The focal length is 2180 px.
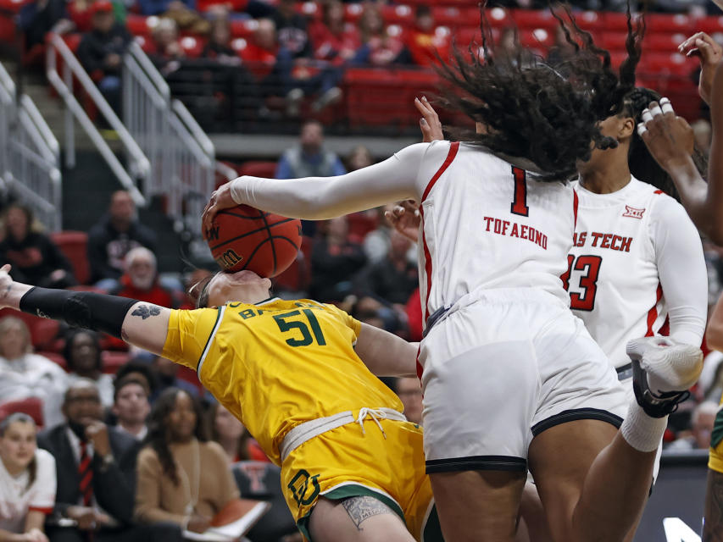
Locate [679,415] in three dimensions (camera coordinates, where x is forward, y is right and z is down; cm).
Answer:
(1784, 260, 118)

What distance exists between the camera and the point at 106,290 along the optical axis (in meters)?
17.8

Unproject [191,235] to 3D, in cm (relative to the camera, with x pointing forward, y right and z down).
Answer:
(2118, -165, -34)

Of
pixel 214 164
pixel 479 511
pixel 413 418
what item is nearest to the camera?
pixel 479 511

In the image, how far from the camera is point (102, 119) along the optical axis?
24.2 m

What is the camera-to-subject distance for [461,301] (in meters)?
5.96

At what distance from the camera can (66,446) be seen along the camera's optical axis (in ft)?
44.8

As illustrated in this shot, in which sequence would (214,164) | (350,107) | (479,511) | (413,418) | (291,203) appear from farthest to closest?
(350,107) > (214,164) > (413,418) > (291,203) > (479,511)

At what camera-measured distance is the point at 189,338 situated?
22.9 feet

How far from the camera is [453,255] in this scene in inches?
240

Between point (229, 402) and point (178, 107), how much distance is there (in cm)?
1563

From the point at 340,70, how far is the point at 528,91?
63.4 feet

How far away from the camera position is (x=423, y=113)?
7.49m

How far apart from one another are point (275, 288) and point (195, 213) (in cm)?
1278

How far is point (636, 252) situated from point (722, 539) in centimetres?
284

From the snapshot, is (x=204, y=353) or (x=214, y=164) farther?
(x=214, y=164)

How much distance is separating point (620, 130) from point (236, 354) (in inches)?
74.4

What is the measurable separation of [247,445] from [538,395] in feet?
30.5

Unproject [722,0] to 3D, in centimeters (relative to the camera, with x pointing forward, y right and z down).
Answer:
(577, 96, -72)

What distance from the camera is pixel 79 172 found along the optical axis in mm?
22894

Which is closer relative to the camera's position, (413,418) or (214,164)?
(413,418)

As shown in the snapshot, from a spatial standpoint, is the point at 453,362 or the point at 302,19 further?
the point at 302,19

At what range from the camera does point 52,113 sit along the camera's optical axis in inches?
980
